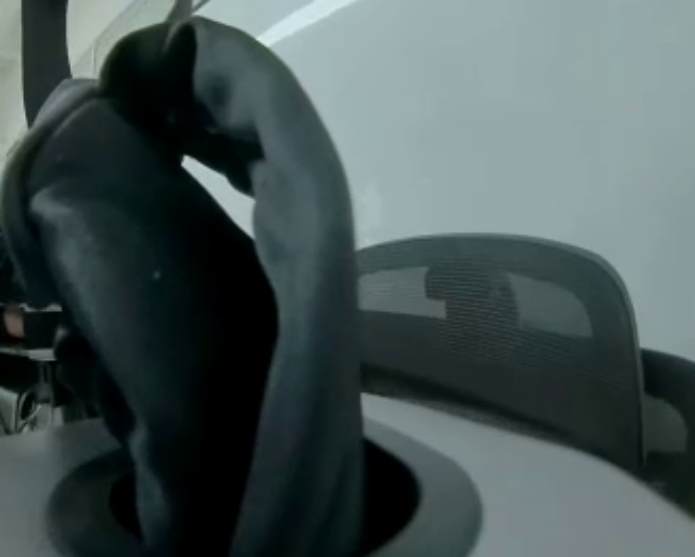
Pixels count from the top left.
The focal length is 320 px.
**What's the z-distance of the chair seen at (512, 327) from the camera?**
About 28.1 centimeters

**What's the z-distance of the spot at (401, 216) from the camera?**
About 46.7 centimeters

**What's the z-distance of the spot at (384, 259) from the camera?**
About 35.8 centimeters

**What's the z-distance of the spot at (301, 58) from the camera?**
About 48.4 centimeters

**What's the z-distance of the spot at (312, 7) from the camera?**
About 44.9 centimeters

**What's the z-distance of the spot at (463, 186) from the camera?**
About 42.0 centimeters

